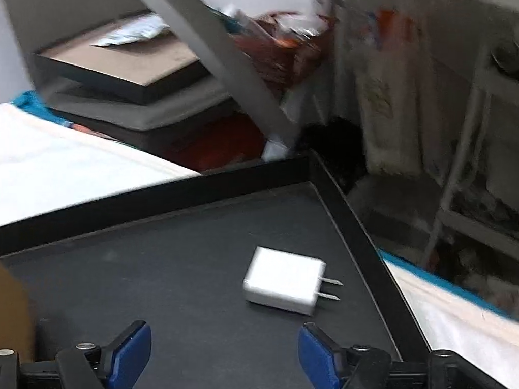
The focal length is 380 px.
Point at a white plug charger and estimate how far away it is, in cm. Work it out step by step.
Position in the image: (282, 282)
Opposite edges: (246, 272), (320, 289)
Size in pixels = sqrt((320 - 246)^2 + (289 - 272)^2) = 76 px
Actual size ≈ 5.0 cm
Distance from the camera = focal length * actual size / size in pixels = 380 * 5.0 / 76 = 25.0 cm
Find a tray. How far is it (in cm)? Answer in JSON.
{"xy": [161, 269], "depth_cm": 28.5}
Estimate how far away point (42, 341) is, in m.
0.251
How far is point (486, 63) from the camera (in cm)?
36.3
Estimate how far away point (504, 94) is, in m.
0.359
